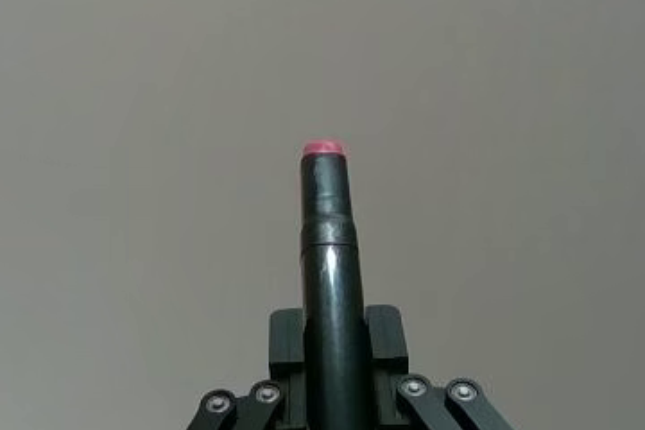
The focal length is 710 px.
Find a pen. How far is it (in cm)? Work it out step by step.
Pixel: (326, 289)
Edges: (302, 308), (363, 306)
Span in pixels = √((363 − 302)² + (308 − 306)²) = 61 px
Actual span ≈ 1.3 cm
Distance = focal length × actual span / span in pixels = 710 × 1.3 / 61 = 15.1 cm
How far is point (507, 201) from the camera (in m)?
0.26
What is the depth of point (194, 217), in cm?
30.9
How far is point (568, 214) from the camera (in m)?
0.26
